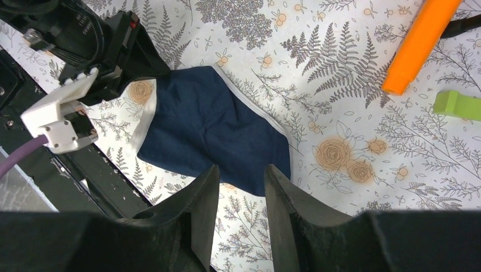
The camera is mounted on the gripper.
Q: Exercise: find the lateral displacement from the fingertips to the navy fabric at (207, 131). Measure in cm. Just the number. Use signs: + is left.
A: 4.9
Q: how much further forward from the jaw tips to the navy fabric
Measure in cm. Just the number.
A: 14.8
Q: What distance is the floral cloth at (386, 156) from the camera at, in cm? Just the number.
A: 31.1
Q: In this wrist-cam shot, is the floral cloth on the left or the right side of the fingers?
A: right
